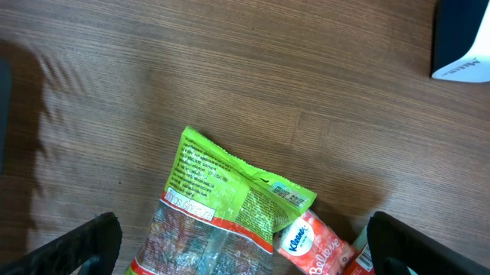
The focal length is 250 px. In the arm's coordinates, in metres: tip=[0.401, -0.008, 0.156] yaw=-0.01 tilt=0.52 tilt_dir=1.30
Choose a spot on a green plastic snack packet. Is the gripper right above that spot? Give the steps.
Green plastic snack packet: at (230, 202)
Spot straight below the gripper: (222, 181)
Gap right in the image ≈ 0.008 m
Gap up in the image ≈ -0.019 m
Image right, in the arm's axes = (cos(yaw), sin(yaw)) = (cos(-0.01), sin(-0.01)) = (1.000, -0.010)
Image up, in the arm's axes = (-sin(yaw), cos(yaw)) = (0.010, 1.000)
Move = gap right × image right + gap up × image up = 0.008 × (1.000, -0.010) + (-0.019) × (0.010, 1.000) = (0.008, -0.019) m
New position = tip + move = (0.401, -0.008) + (0.008, -0.019) = (0.409, -0.027) m
Length of the move = √(0.008² + (-0.019)²) = 0.021 m
Lined up (within 0.02 m)? 0.021 ≥ 0.02, so no
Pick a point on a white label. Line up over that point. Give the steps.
White label: at (186, 203)
Spot straight below the gripper: (222, 181)
Gap right in the image ≈ -0.032 m
Gap up in the image ≈ -0.020 m
Image right, in the arm's axes = (cos(yaw), sin(yaw)) = (cos(-0.01), sin(-0.01)) = (1.000, -0.010)
Image up, in the arm's axes = (-sin(yaw), cos(yaw)) = (0.010, 1.000)
Move = gap right × image right + gap up × image up = -0.032 × (1.000, -0.010) + (-0.020) × (0.010, 1.000) = (-0.032, -0.020) m
New position = tip + move = (0.401, -0.008) + (-0.032, -0.020) = (0.369, -0.028) m
Length of the move = √((-0.032)² + (-0.020)²) = 0.038 m
Lined up before the move (within 0.02 m)? 0.038 ≥ 0.02, so no
